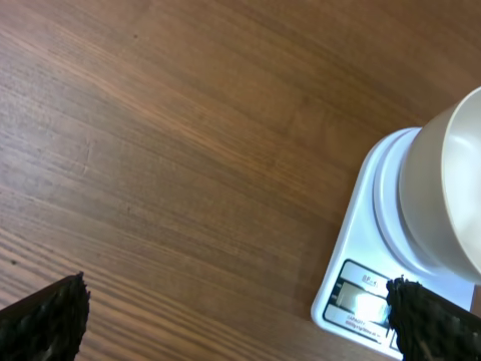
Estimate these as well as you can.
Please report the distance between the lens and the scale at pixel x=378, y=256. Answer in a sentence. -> I'd say 28.7 cm.
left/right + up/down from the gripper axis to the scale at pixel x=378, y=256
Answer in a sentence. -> Shift 11.7 cm right and 11.4 cm down.
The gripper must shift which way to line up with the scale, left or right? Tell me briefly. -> Right, that's it.
